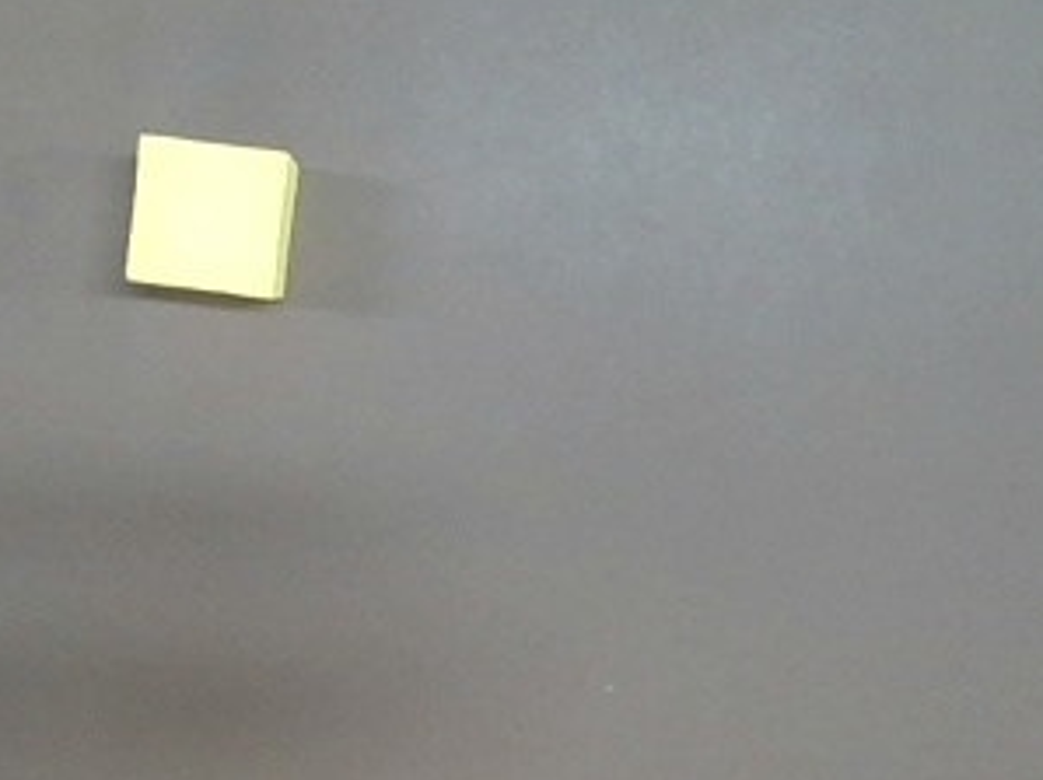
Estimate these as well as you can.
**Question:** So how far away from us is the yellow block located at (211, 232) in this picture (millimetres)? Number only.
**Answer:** 559

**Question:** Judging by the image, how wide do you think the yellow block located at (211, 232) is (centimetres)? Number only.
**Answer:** 6.5

